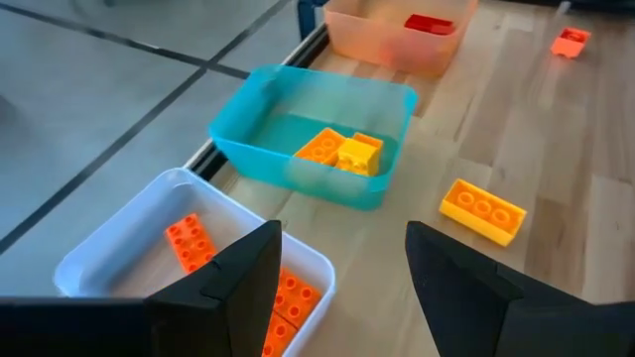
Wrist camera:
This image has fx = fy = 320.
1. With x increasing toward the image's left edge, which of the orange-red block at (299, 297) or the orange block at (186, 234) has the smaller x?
The orange-red block.
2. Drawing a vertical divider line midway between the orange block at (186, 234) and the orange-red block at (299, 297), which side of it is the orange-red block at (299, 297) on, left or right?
Right.
